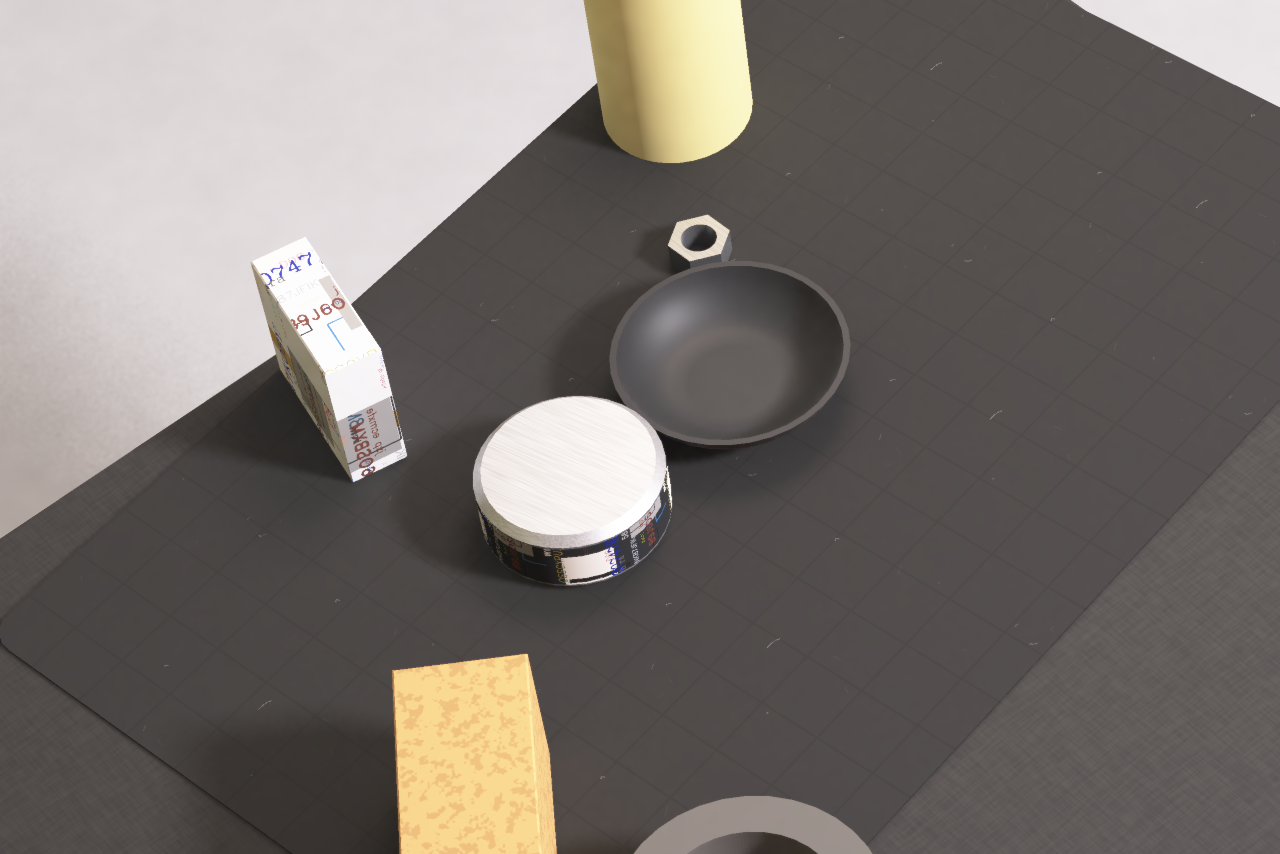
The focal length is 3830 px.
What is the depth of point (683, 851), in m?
1.52
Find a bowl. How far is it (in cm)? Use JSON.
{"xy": [730, 354], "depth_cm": 173.7}
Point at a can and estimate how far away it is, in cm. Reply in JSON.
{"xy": [572, 490], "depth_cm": 165.7}
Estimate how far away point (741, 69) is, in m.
1.81
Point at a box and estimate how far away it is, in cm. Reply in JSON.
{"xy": [329, 359], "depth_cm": 166.6}
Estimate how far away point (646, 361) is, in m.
1.73
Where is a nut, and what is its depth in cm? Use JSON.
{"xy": [696, 236], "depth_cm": 178.3}
